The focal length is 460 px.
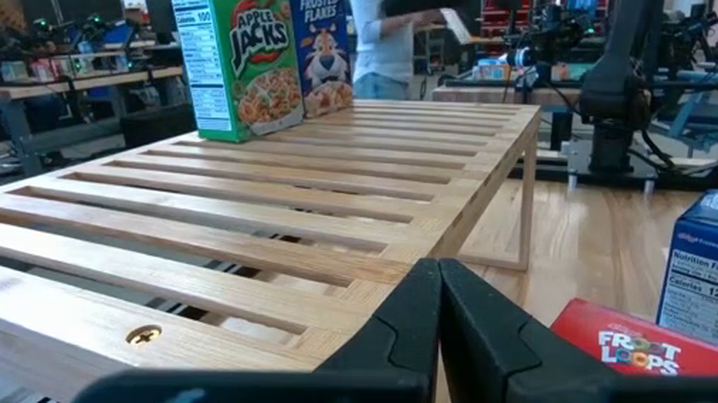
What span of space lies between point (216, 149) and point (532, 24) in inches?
65.13

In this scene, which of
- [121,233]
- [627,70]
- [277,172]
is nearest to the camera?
[121,233]

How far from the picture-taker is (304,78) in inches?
15.29

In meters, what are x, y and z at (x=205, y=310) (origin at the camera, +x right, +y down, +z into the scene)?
(-0.046, 0.033, 0.143)

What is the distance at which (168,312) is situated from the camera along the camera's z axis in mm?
139

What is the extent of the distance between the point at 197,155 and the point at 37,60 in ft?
10.33

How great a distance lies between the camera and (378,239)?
172mm

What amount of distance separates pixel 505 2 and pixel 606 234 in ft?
0.98

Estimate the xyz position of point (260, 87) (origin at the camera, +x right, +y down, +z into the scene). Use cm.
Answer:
(-7.1, -8.3, 34.1)

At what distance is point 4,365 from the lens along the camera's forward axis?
0.14 metres

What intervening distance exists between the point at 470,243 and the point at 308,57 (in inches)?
10.91

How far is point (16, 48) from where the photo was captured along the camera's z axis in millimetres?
2969

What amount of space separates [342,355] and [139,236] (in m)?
0.15

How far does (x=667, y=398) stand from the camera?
0.03m

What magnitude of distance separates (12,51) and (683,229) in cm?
362.4

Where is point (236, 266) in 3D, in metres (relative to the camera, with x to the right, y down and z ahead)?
(-0.044, 0.023, 0.171)

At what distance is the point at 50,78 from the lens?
2.79 m

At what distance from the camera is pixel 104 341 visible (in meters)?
0.12

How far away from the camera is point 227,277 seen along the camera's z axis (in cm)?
15.1

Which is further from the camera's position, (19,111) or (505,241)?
(19,111)

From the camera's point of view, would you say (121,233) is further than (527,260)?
No

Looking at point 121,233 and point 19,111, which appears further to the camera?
point 19,111

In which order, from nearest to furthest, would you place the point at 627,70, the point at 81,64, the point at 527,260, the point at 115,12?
the point at 527,260, the point at 627,70, the point at 81,64, the point at 115,12
